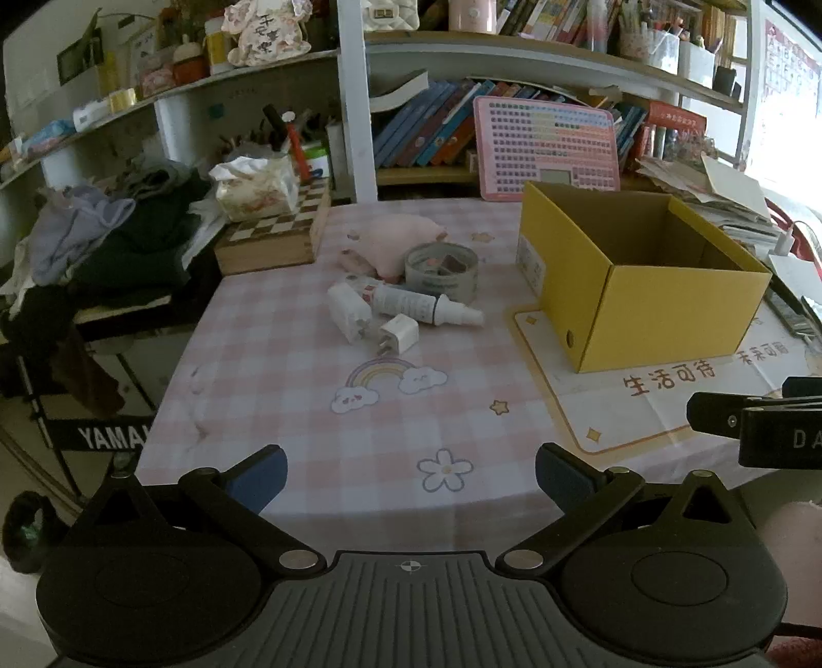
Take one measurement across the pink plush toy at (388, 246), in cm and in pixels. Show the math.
True size ≈ 10.4 cm
Opposite edges: (359, 273), (421, 216)
Apparent size = √((421 − 359)² + (273 − 216)²) = 84 px
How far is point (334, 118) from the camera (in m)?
0.729
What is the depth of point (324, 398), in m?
0.328
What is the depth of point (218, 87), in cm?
69.4
